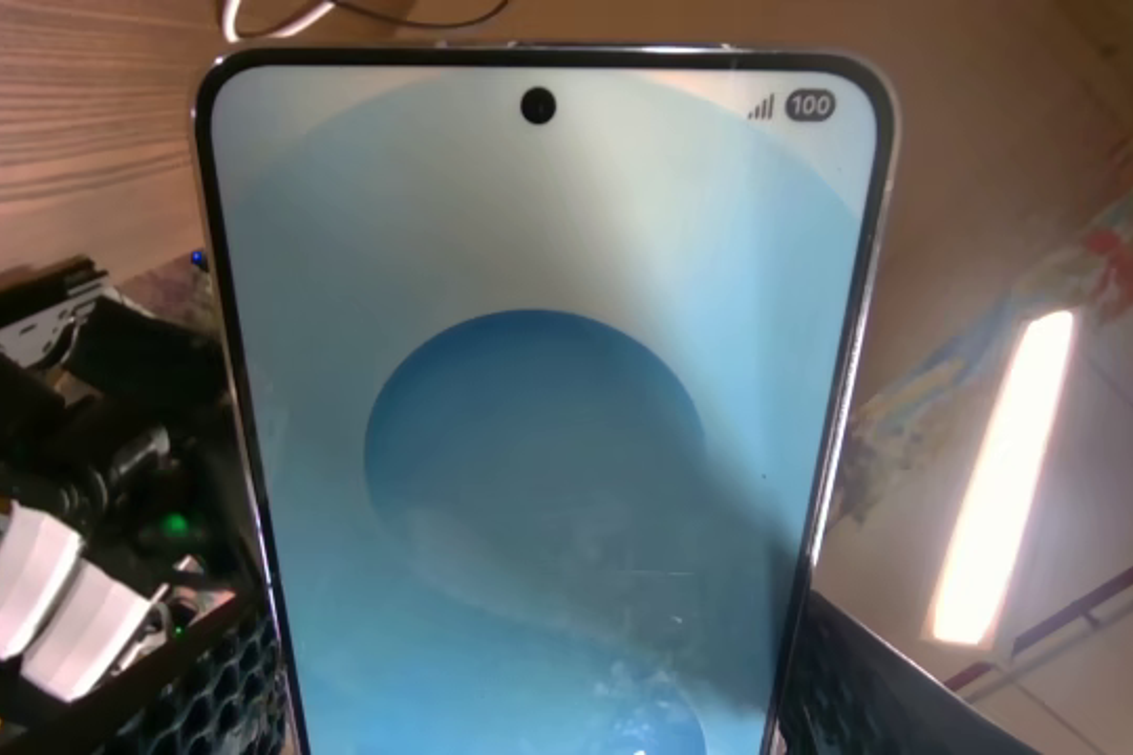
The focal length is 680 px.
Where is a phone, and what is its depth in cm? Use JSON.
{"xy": [544, 233], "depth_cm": 7.5}
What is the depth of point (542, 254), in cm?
7.6
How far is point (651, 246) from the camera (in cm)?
7.5
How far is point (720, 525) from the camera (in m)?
0.087
